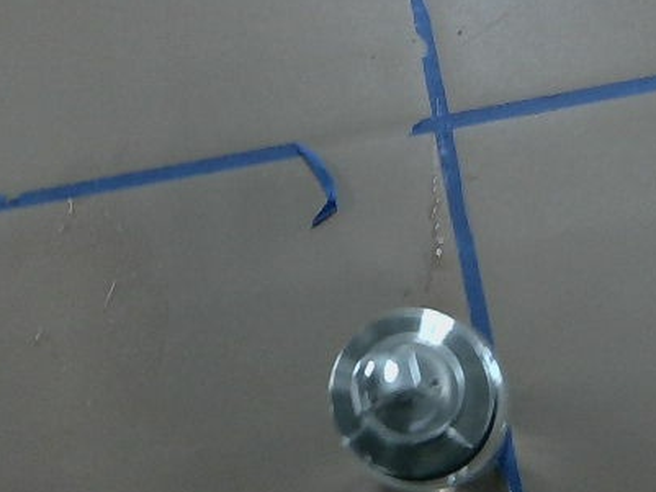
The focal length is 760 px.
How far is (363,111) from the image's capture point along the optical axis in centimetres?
44.8

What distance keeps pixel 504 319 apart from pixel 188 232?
0.186 metres

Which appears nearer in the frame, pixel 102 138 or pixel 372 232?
pixel 372 232

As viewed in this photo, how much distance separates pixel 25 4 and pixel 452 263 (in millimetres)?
333

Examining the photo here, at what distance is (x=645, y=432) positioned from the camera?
37.1cm

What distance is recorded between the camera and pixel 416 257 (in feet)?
1.372

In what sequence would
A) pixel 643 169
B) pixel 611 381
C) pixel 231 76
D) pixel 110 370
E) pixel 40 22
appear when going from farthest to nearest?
pixel 40 22
pixel 231 76
pixel 110 370
pixel 643 169
pixel 611 381

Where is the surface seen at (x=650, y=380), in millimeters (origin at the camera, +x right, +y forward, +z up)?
(165, 377, -69)

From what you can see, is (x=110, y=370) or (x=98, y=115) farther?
(x=98, y=115)

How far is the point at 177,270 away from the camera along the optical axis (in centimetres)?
44.2

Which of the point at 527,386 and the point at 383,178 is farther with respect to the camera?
the point at 383,178

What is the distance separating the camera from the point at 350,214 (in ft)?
1.419

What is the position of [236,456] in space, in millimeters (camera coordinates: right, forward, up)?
(-47, 408, -109)

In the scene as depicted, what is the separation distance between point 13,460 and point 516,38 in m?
0.368

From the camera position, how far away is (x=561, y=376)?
0.386 m

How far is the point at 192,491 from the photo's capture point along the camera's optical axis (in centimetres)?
40.8

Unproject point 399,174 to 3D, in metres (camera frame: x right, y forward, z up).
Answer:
(0.041, 0.433, 0.042)

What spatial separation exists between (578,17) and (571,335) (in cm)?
19.4

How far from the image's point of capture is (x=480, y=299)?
405 millimetres

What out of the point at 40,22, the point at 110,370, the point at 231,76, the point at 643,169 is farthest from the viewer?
the point at 40,22

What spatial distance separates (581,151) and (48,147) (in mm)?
320

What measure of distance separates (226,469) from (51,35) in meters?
0.299

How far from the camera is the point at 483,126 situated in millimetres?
431
